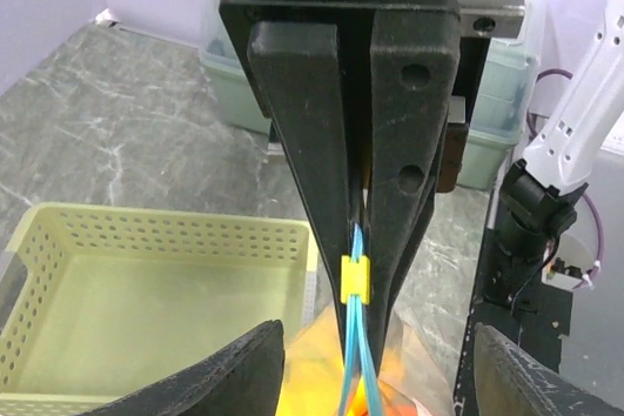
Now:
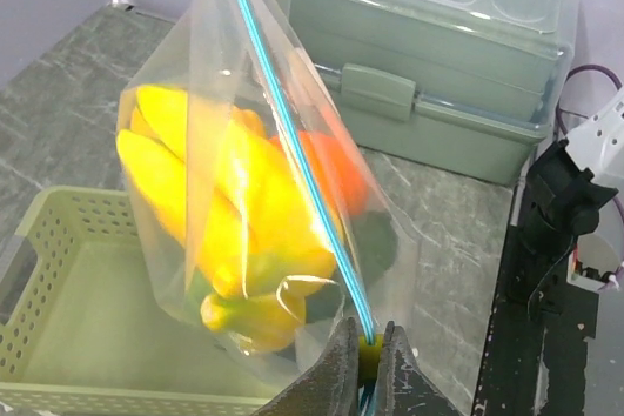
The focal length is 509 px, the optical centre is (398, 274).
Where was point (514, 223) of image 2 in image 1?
[490, 226]
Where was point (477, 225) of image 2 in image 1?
[455, 228]
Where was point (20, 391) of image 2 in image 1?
[14, 401]
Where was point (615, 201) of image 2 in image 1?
[587, 203]
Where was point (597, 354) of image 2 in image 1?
[571, 350]
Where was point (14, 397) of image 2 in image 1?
[8, 407]
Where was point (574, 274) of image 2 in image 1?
[550, 273]
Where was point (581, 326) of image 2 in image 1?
[555, 324]
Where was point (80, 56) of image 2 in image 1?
[65, 74]
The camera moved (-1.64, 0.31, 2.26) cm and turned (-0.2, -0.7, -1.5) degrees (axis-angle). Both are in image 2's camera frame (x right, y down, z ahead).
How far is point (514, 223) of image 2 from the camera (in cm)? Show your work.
Same point in image 1: (490, 226)
Lens distortion: small
Corrected for the turn = (490, 226) rotated by (0.2, 0.7, 1.5) degrees = (498, 227)
Disparity in x = 498 - 514 = -16 px
Pixels from centre = 498 - 398 = 100 px
Depth = (focal length * move right - pixels from centre * move ahead) / disparity = (509 * (-1.64) - 100 * 2.26) / (-16) = (-834.76 - 226) / (-16) = -1060.76 / (-16) = 66.3 cm
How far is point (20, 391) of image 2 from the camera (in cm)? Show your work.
Same point in image 1: (14, 401)
Lens distortion: small
Corrected for the turn = (14, 401) rotated by (0.2, 0.7, 1.5) degrees = (21, 388)
Disparity in y = 388 - 391 = -3 px, too small to triangulate
Depth by eye: about 39.6 cm
